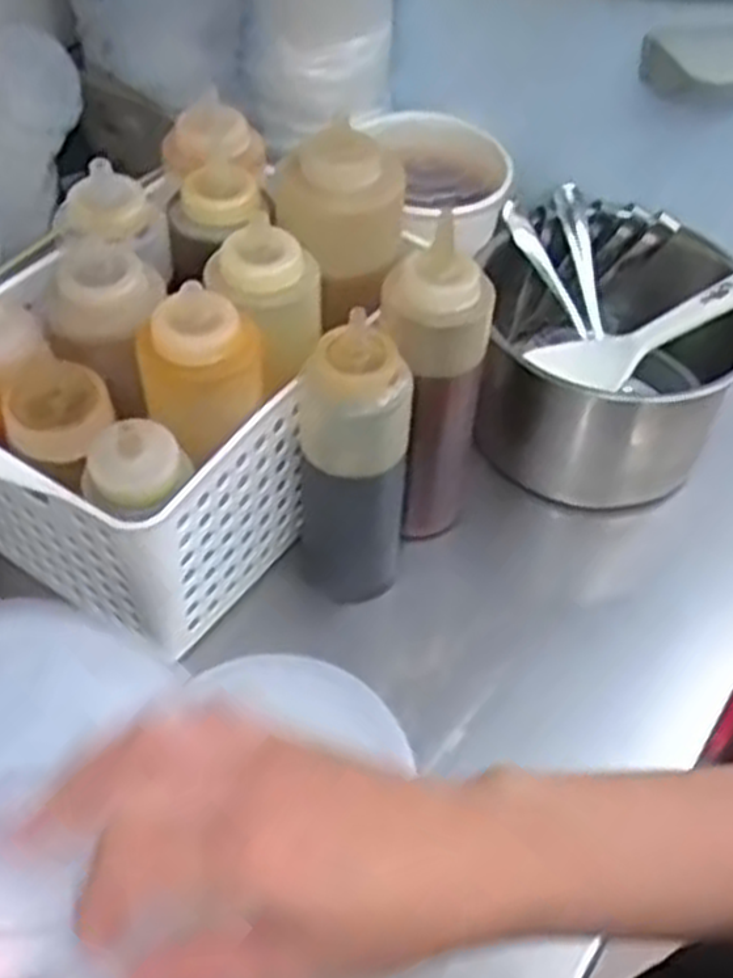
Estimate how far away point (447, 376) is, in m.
0.550
